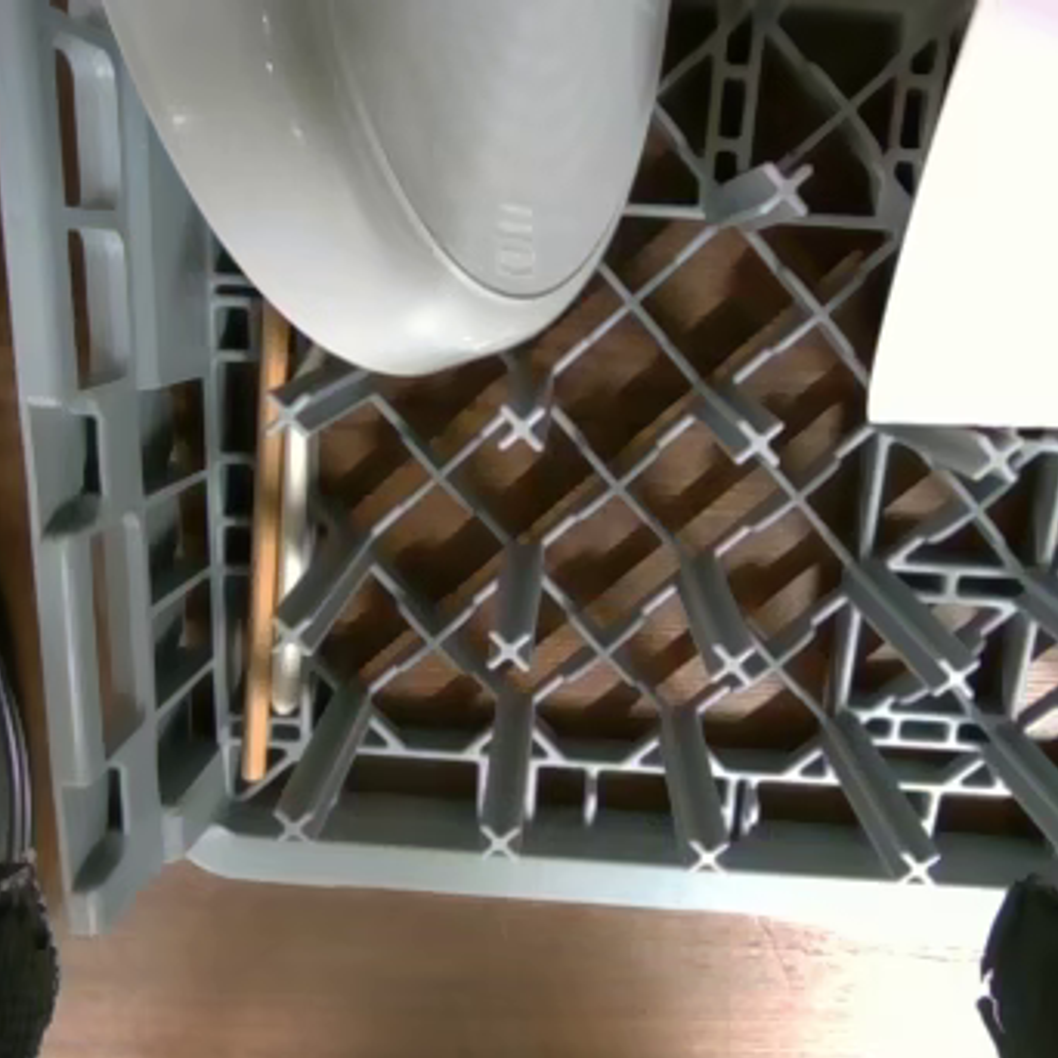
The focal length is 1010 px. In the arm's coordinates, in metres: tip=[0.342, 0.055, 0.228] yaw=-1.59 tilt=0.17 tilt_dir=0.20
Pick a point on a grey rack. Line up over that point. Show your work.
Grey rack: at (960, 654)
Spot straight below the gripper: (554, 471)
Error right in the image ≈ 0.100 m
Error up in the image ≈ -0.028 m
Image right, in the arm's axes = (cos(yaw), sin(yaw)) = (cos(-1.59), sin(-1.59)) = (-0.019, -1.000)
Image up, in the arm's axes = (-sin(yaw), cos(yaw)) = (1.000, -0.019)
Move = error right × image right + error up × image up = 0.100 × (-0.019, -1.000) + (-0.028) × (1.000, -0.019) = (-0.030, -0.099) m
New position = tip + move = (0.342, 0.055) + (-0.030, -0.099) = (0.312, -0.044) m
Length of the move = √((-0.030)² + (-0.099)²) = 0.103 m
Lined up already (within 0.02 m)? 0.103 ≥ 0.02, so no
